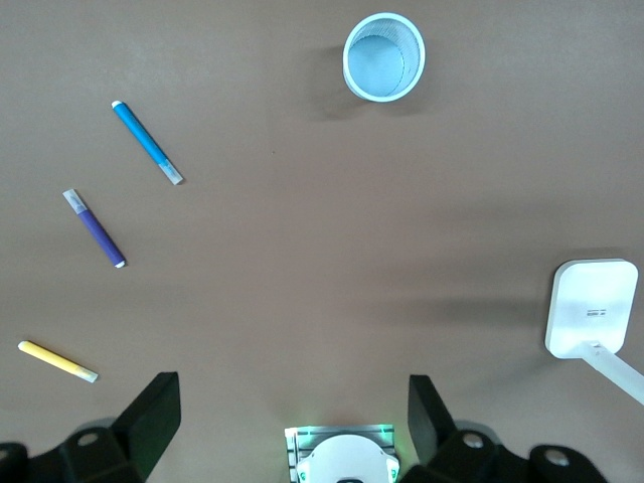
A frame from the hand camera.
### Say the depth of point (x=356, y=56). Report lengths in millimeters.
Approx. 505 mm.

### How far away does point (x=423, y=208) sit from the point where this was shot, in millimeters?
Approx. 571 mm.

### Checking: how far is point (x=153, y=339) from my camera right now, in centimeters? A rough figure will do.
Approx. 64 cm.

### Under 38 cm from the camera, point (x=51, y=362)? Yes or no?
No.

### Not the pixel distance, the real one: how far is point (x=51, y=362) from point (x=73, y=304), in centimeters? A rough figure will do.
Approx. 12 cm.

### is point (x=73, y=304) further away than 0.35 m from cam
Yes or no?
Yes.

